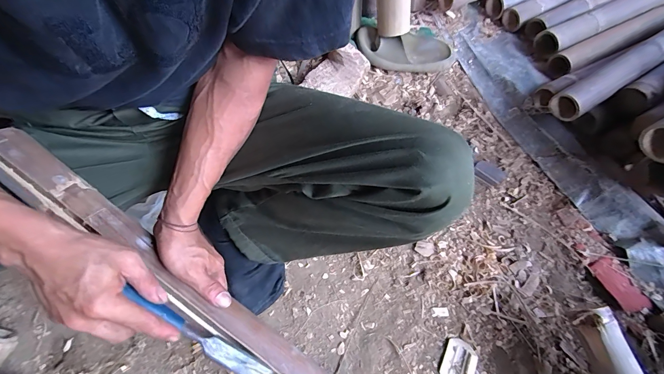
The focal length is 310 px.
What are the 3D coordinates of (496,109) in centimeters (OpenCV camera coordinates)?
(37.7, -17.6, 70.8)

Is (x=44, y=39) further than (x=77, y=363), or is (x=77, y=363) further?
(x=77, y=363)

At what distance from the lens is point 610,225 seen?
0.562m

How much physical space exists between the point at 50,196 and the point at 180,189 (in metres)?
0.146

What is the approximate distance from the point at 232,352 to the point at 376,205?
24.6cm

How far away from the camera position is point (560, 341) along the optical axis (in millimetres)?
483

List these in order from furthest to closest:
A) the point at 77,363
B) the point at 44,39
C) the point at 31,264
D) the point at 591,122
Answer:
1. the point at 591,122
2. the point at 77,363
3. the point at 31,264
4. the point at 44,39

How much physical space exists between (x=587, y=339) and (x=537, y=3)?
0.786m

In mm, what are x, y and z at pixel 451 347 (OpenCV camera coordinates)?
(191, 256, 496)

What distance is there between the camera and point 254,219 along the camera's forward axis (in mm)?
438

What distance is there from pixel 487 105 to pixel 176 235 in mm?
688

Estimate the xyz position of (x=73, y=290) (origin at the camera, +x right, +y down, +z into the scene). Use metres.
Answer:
(-0.224, 0.090, 0.268)

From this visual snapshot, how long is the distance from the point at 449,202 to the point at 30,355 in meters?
0.674

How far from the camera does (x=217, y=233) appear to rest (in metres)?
0.492

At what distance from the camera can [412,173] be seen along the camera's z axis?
0.267 metres

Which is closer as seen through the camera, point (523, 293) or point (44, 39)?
point (44, 39)

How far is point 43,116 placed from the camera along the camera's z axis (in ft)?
1.194

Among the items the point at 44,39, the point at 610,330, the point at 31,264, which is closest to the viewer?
the point at 44,39

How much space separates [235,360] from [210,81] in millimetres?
323

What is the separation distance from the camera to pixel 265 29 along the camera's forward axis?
28.3cm

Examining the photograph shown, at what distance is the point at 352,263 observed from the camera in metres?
0.561

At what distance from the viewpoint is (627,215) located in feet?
1.778

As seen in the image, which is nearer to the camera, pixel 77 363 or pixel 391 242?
pixel 391 242
